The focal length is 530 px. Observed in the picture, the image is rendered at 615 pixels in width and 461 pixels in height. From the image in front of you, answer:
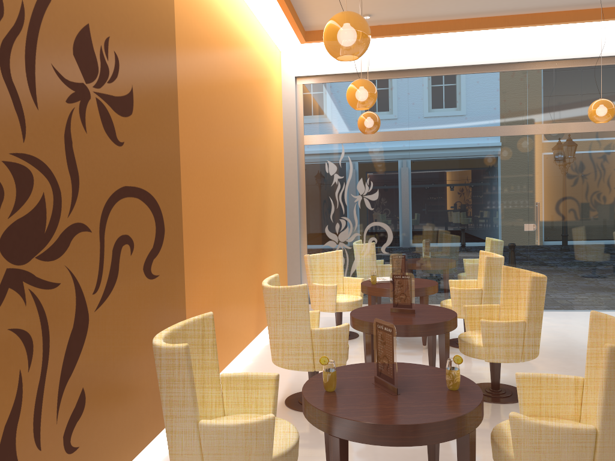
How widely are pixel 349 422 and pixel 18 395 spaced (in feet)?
4.55

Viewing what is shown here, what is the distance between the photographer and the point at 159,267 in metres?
3.59

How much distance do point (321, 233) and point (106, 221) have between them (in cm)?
523

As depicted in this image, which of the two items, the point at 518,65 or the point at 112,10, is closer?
the point at 112,10

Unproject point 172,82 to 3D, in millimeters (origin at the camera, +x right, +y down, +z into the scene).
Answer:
(-983, -1074, 3864)

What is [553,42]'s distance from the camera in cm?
729

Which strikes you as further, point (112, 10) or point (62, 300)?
point (112, 10)

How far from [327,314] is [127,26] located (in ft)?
17.6

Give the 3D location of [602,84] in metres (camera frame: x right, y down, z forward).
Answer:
(4.04, -2.00, 7.30)

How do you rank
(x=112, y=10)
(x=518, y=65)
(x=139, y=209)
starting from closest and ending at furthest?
(x=112, y=10) < (x=139, y=209) < (x=518, y=65)

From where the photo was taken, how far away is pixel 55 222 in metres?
2.49

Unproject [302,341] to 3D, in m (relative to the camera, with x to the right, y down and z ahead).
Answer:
(-0.04, 0.82, 3.95)

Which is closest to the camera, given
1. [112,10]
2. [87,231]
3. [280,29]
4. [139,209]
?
[87,231]

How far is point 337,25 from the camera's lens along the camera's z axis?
319cm

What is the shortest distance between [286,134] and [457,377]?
5.86 m

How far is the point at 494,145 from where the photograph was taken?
7551 mm

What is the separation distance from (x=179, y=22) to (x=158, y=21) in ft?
1.35

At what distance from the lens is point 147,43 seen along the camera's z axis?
137 inches

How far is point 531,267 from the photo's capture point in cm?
755

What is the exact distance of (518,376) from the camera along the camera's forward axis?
2.78 metres

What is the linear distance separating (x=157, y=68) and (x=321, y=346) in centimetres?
228

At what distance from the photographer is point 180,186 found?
13.1 feet

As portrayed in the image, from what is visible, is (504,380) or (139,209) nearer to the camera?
(139,209)
